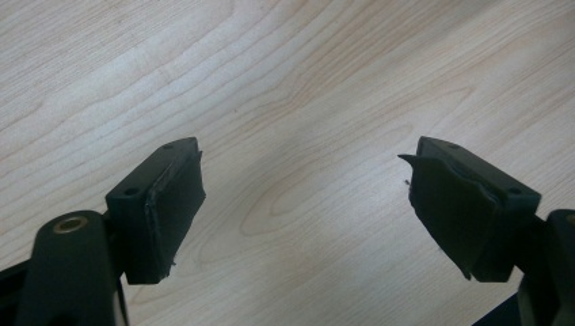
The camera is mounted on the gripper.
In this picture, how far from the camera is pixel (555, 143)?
19.2 cm
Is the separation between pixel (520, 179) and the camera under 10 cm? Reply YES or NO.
NO
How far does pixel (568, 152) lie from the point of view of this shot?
19.3 cm
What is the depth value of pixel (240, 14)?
18.4 cm
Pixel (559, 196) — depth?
19.1 cm
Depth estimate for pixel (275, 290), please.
17.8 cm
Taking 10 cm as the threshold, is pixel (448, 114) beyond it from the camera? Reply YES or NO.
YES
